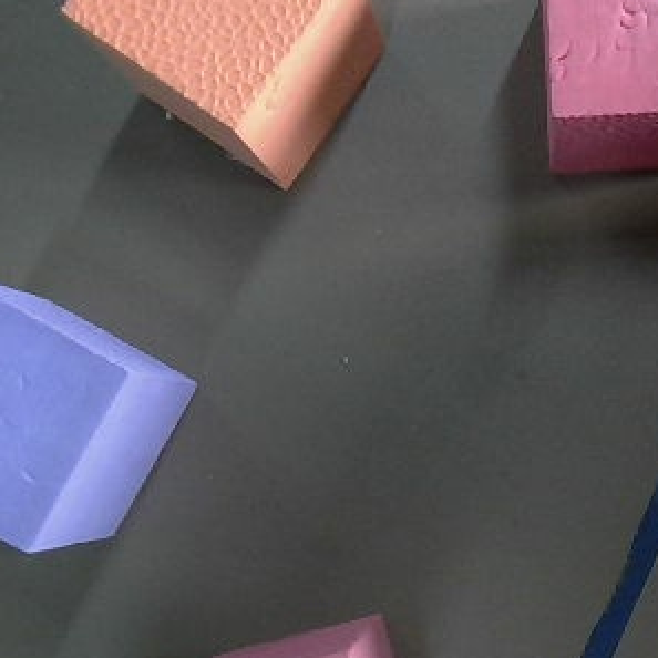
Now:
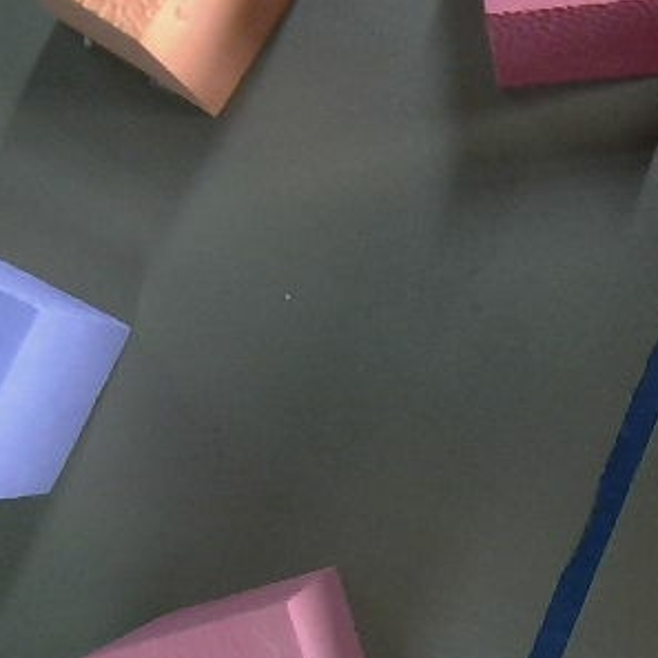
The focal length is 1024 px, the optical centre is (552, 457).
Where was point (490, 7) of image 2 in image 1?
[557, 111]
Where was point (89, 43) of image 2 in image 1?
[171, 117]
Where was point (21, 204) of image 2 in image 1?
[98, 264]
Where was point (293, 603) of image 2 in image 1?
[353, 652]
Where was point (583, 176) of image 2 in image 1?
[626, 257]
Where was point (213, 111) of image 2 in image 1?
[285, 186]
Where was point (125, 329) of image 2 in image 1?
[192, 384]
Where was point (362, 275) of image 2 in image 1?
[416, 342]
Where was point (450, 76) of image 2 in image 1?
[506, 161]
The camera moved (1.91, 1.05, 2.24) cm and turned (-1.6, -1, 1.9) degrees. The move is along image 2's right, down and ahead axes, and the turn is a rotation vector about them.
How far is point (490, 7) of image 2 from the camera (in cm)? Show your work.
In image 1: (557, 111)
Lens distortion: small
Without the rotation = (557, 111) rotated by (1.6, 1, -1.9) degrees = (563, 79)
Shift in x = 563 - 490 = 73 px
Pixels from centre = 563 - 552 = 11 px
Depth = (focal length * move right - pixels from centre * move ahead) / shift = (1024 * 1.91 - 11 * 2.24) / 73 = (1955.84 - 24.64) / 73 = 1931.2 / 73 = 26.5 cm
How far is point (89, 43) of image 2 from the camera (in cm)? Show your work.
In image 1: (171, 117)
Lens distortion: small
Without the rotation = (171, 117) rotated by (1.6, 1, -1.9) degrees = (176, 100)
Shift in x = 176 - 89 = 87 px
Pixels from centre = 176 - 552 = -376 px
Depth = (focal length * move right - pixels from centre * move ahead) / shift = (1024 * 1.91 - (-376) * 2.24) / 87 = (1955.84 - (-842.24)) / 87 = 2798.08 / 87 = 32.2 cm
